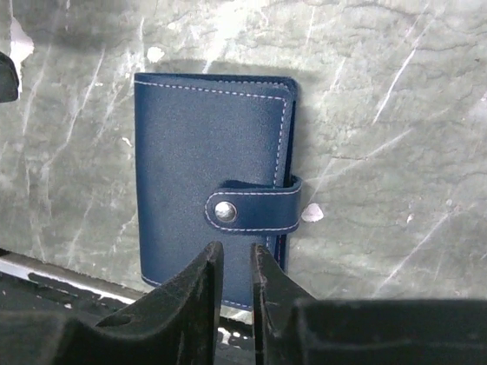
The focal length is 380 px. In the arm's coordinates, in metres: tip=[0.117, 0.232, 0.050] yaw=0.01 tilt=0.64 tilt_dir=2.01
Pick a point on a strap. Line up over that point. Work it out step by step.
Strap: pixel (258, 210)
Where the gripper would land: (251, 236)
Error right in the picture ≈ 0.003 m
Error up in the picture ≈ 0.012 m
Picture right, in the arm's axes = (cos(yaw), sin(yaw)) = (cos(0.01), sin(0.01)) = (1.000, 0.010)
Picture up, in the arm's axes = (-sin(yaw), cos(yaw)) = (-0.010, 1.000)
Move = error right * picture right + error up * picture up = 0.003 * (1.000, 0.010) + 0.012 * (-0.010, 1.000) = (0.003, 0.012) m
New position = tip + move = (0.117, 0.232) + (0.003, 0.012) = (0.120, 0.244) m
Distance to move = sqrt(0.003^2 + 0.012^2) = 0.012 m
Already lined up (within 0.02 m)? 0.012 < 0.02, so yes
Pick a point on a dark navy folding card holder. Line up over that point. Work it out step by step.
Dark navy folding card holder: pixel (217, 184)
Where the gripper would land: (251, 236)
Error right in the picture ≈ -0.017 m
Error up in the picture ≈ 0.021 m
Picture right, in the arm's axes = (cos(yaw), sin(yaw)) = (cos(0.01), sin(0.01)) = (1.000, 0.010)
Picture up, in the arm's axes = (-sin(yaw), cos(yaw)) = (-0.010, 1.000)
Move = error right * picture right + error up * picture up = -0.017 * (1.000, 0.010) + 0.021 * (-0.010, 1.000) = (-0.017, 0.021) m
New position = tip + move = (0.117, 0.232) + (-0.017, 0.021) = (0.100, 0.253) m
Distance to move = sqrt((-0.017)^2 + 0.021^2) = 0.027 m
Already lined up (within 0.02 m)? 0.027 >= 0.02, so no
